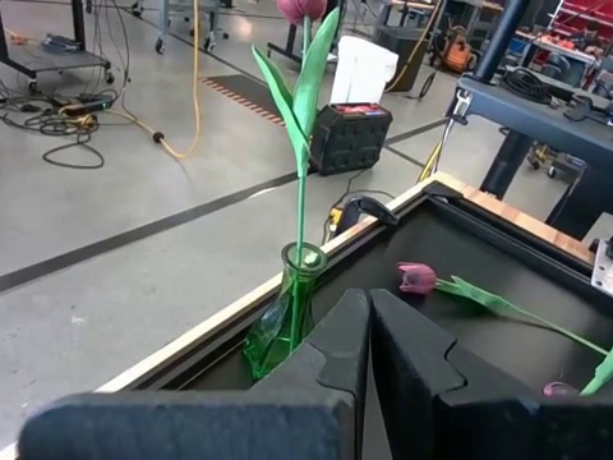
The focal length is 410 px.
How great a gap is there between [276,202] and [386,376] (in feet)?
6.902

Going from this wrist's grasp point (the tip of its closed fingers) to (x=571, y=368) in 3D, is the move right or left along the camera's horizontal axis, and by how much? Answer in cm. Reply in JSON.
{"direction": "right", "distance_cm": 29.4}

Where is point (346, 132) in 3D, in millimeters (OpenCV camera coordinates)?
(238, -571, 2414)

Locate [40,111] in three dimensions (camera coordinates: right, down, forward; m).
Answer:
(-1.497, -0.666, 2.413)

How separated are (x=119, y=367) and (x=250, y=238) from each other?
795mm

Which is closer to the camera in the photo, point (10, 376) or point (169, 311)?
point (10, 376)

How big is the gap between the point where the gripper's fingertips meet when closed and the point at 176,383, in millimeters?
293

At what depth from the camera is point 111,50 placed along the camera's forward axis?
11.119ft

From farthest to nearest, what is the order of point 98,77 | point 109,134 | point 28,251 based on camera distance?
point 98,77
point 109,134
point 28,251

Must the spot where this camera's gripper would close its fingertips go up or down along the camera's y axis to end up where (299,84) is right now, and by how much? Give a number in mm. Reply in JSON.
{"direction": "up", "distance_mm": 122}

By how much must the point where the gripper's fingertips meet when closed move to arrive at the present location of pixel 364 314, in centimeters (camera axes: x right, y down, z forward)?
(-0.5, -0.2, -2.3)

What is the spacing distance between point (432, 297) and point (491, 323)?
0.258 ft

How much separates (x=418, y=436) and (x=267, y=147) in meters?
2.676

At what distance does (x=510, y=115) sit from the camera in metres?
0.917

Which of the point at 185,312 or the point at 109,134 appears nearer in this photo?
the point at 185,312

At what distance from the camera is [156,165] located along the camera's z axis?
2.238m

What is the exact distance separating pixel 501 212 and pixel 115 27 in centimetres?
415.4

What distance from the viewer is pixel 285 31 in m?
5.061

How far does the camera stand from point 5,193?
180.2 centimetres

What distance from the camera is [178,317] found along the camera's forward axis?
1451 millimetres

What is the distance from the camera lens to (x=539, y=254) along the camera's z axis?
0.634m

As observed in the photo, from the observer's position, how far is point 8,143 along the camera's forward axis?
2.099m

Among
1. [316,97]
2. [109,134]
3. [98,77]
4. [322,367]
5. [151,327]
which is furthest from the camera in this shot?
[98,77]

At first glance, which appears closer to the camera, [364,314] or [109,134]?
[364,314]

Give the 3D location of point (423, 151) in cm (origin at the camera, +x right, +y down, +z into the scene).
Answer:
(93.6, -62.8, 325.7)

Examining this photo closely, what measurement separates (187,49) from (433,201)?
3888 mm

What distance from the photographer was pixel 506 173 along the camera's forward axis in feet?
7.218
